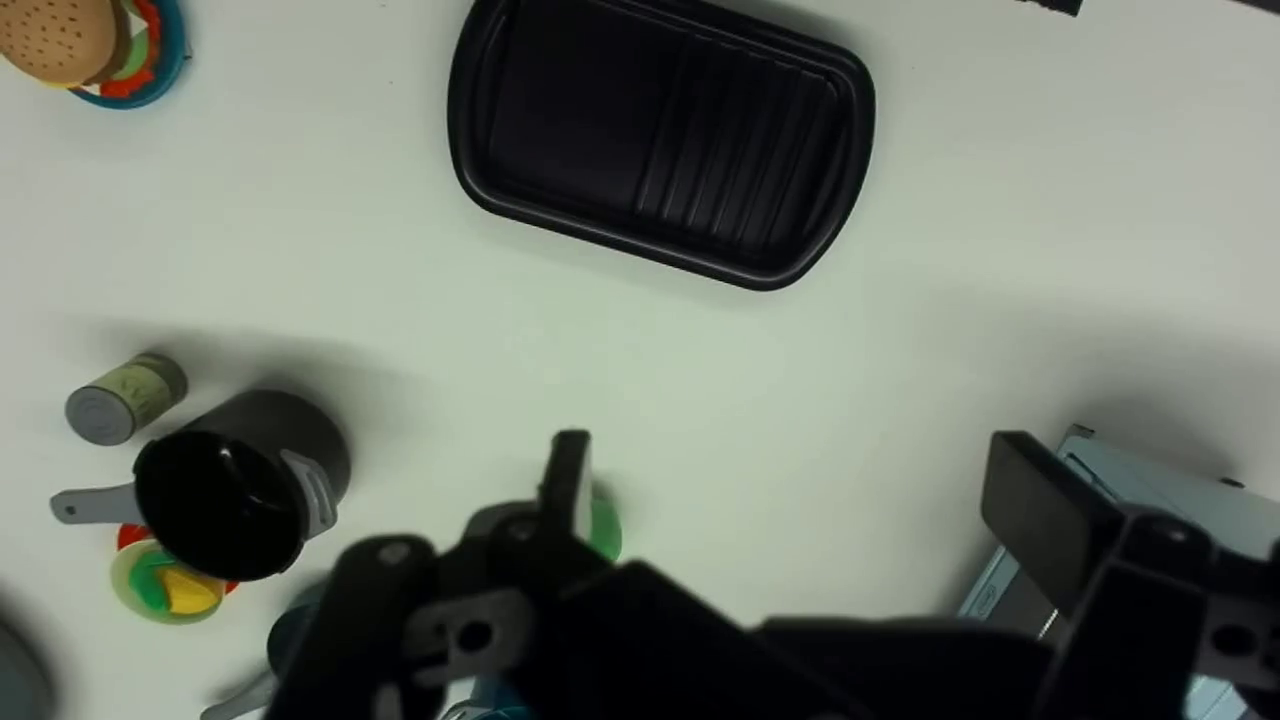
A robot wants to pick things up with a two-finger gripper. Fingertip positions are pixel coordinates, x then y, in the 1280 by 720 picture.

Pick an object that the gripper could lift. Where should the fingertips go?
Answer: [[114, 340], [140, 451]]

